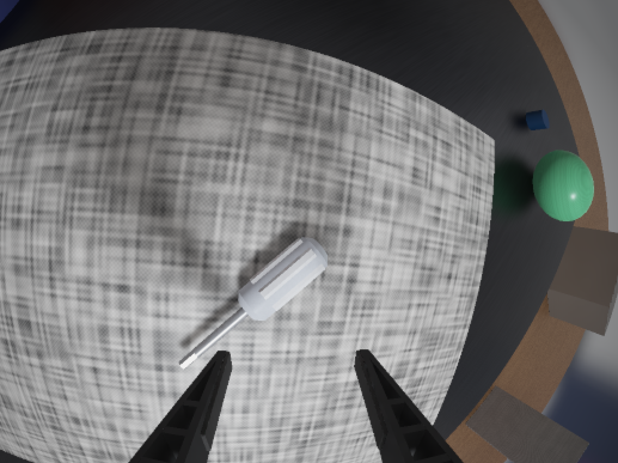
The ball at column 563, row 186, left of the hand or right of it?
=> Right for the ball at column 563, row 186.
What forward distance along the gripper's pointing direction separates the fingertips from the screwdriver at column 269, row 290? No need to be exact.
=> Approx. 2 cm.
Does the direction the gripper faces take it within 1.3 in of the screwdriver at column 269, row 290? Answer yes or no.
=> Yes.
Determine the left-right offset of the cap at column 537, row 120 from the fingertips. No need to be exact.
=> I'd say 23 cm to the right.
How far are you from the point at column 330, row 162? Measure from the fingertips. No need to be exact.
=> roughly 9 cm
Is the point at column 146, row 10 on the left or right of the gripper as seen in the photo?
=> My answer: left.
